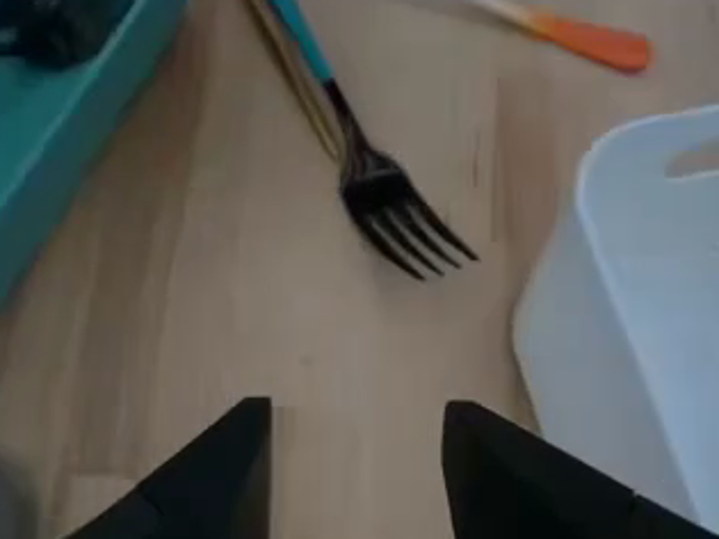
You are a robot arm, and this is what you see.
**Compare the depth of the point at column 494, row 444 and the point at column 414, row 533. Which is farther? Answer in a sentence.**
Of the two, the point at column 494, row 444 and the point at column 414, row 533, the farther is the point at column 414, row 533.

**checking depth order, the point at column 478, row 227 or the point at column 60, row 409 nearer the camera? Answer in a sentence.**
In this photo, of the point at column 478, row 227 and the point at column 60, row 409, the one closer to the camera is the point at column 60, row 409.

**Could you work out the distance between the point at column 414, row 533 and the point at column 434, row 423? Answer in a sentence.**
Taking depth into account, the point at column 414, row 533 and the point at column 434, row 423 are 34mm apart.

**For my depth test, please say which of the point at column 434, row 423 and the point at column 265, row 67 is the farther object. Answer in a sentence.**
Looking at the point at column 434, row 423 and the point at column 265, row 67, the one further back is the point at column 265, row 67.

